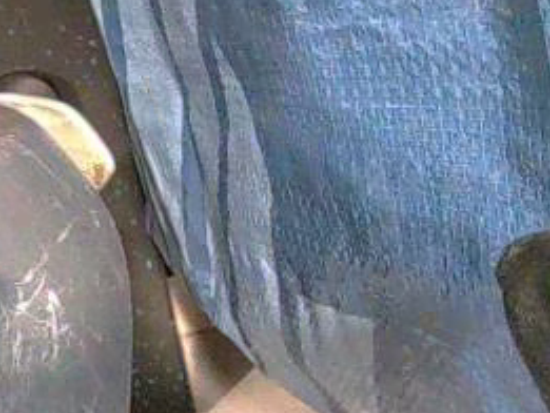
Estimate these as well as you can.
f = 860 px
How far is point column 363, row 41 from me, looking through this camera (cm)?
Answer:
~18 cm
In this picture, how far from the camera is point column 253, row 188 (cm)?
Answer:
~26 cm
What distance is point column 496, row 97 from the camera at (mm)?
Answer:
~152 mm
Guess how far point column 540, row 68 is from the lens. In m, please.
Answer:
~0.14 m
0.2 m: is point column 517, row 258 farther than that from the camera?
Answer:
no
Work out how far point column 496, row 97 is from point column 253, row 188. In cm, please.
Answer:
~12 cm
